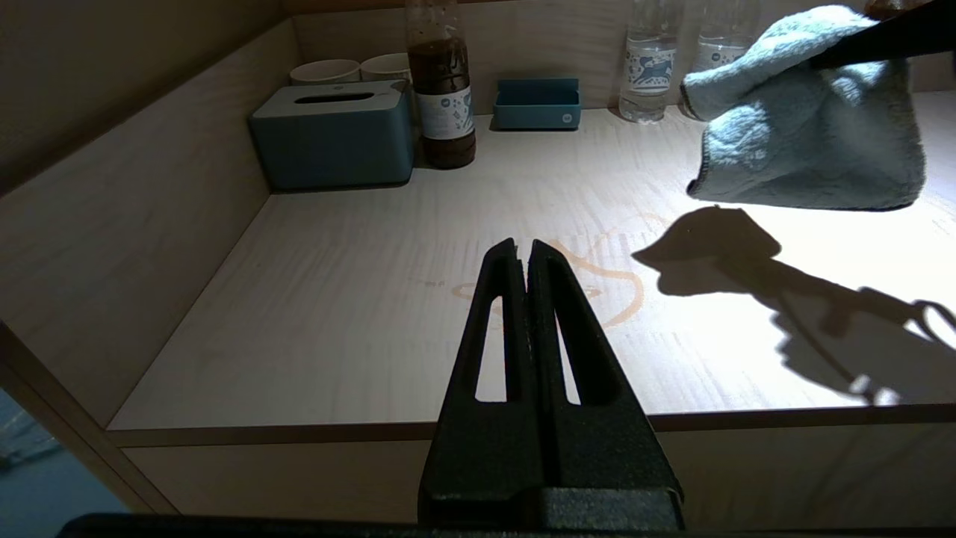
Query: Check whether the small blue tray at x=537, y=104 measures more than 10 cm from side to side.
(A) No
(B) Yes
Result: A
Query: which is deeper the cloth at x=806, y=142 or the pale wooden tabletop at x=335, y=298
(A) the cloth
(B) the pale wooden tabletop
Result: B
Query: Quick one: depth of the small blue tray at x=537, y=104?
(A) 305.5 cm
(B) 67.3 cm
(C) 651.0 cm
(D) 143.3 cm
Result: B
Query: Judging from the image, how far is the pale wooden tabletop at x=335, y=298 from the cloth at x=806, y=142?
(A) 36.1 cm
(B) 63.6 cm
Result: A
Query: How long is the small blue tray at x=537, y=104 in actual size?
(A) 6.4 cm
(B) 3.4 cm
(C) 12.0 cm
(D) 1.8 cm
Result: C
